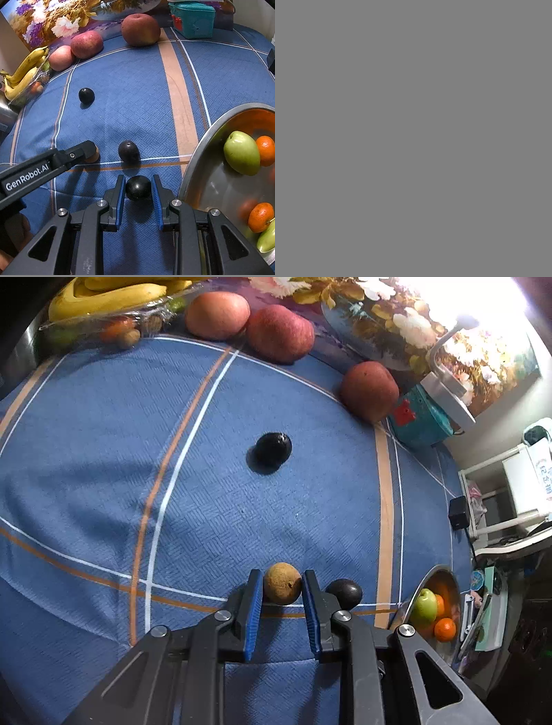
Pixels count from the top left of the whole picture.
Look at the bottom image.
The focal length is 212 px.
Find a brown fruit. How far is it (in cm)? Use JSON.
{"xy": [282, 582], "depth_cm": 11.9}
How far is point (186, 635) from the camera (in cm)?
6.9
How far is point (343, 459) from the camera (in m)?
0.20
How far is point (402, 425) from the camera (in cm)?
25.8
